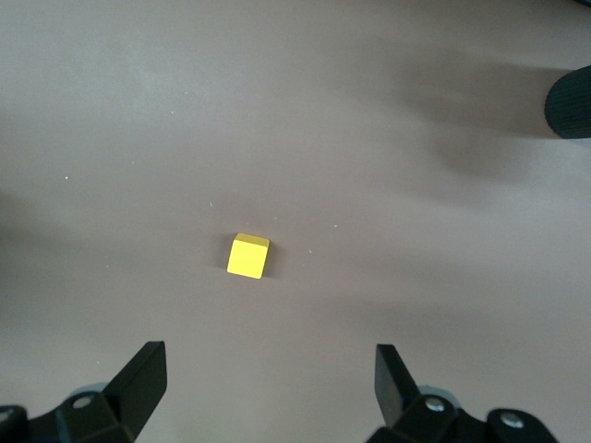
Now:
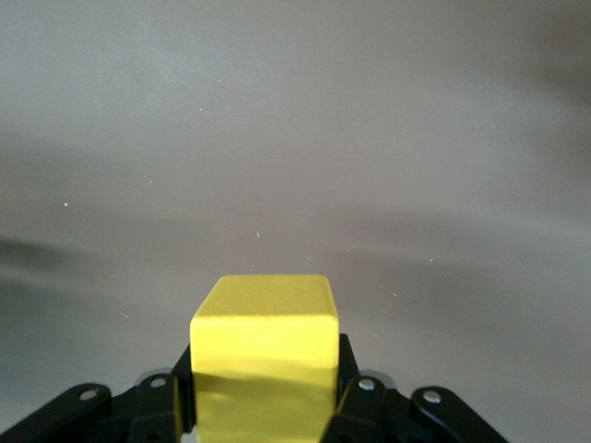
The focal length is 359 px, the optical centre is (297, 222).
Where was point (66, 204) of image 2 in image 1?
[66, 177]
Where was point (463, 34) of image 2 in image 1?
[352, 71]
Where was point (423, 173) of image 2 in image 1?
[327, 163]
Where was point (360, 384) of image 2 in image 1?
on the gripper
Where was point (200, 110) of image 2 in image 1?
[172, 112]
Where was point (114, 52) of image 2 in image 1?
[111, 68]
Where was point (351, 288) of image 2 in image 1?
[277, 246]
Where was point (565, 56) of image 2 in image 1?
[418, 89]
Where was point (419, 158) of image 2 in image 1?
[325, 152]
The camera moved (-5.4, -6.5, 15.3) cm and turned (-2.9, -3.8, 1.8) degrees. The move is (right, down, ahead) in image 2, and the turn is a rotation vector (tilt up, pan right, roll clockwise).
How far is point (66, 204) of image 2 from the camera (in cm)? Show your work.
In image 1: (66, 177)
Lens distortion: small
With the camera's turn undone = (66, 177) rotated by (2.9, 3.8, -1.8) degrees = (95, 167)
Shift in y = 167 - 204 = -37 px
Pixels from centre = 167 - 222 = -55 px
Depth = (focal length · move down - pixels from centre · move ahead) / shift = (359 · (-6.5) - (-55) · 15.3) / (-37) = (-2333.5 - (-841.5)) / (-37) = -1492 / (-37) = 40.3 cm
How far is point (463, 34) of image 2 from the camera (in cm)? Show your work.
In image 1: (352, 71)
Lens distortion: small
With the camera's turn undone = (352, 71) rotated by (2.9, 3.8, -1.8) degrees = (373, 45)
Shift in x = 373 - 463 = -90 px
Pixels from centre = 373 - 297 = 76 px
Depth = (focal length · move right - pixels from centre · move ahead) / shift = (359 · (-5.4) - 76 · 15.3) / (-90) = (-1938.6 - 1162.8) / (-90) = -3101.4 / (-90) = 34.5 cm
